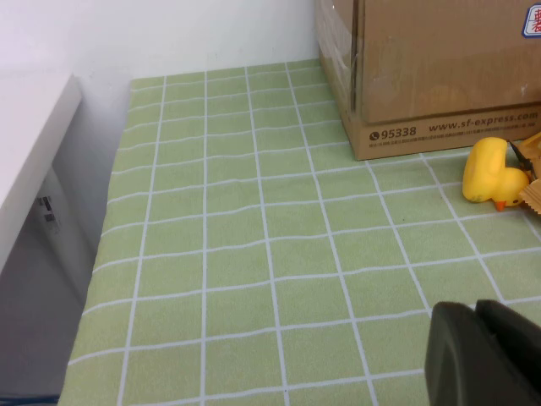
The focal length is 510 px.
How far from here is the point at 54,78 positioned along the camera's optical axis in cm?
59.8

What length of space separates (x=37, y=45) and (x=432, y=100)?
1.444 feet

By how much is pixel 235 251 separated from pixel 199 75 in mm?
309

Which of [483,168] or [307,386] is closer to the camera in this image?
[307,386]

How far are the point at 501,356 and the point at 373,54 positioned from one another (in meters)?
0.332

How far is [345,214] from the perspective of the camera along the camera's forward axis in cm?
40.5

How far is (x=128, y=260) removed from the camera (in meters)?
0.386

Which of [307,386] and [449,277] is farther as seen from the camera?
[449,277]

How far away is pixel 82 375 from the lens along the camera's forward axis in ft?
1.029

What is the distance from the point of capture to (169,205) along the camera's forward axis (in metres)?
0.431

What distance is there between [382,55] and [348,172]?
0.341ft

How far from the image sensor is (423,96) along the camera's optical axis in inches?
16.32

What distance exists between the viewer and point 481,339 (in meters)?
0.091

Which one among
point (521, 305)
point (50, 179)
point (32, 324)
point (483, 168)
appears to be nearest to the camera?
point (521, 305)

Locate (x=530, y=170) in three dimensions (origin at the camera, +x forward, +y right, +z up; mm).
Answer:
(384, 196, 29)

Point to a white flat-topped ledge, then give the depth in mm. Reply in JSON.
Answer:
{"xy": [30, 144], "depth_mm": 491}

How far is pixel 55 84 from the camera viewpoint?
0.587 meters

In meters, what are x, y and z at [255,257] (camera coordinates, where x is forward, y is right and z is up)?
(0.376, -0.008, -0.035)
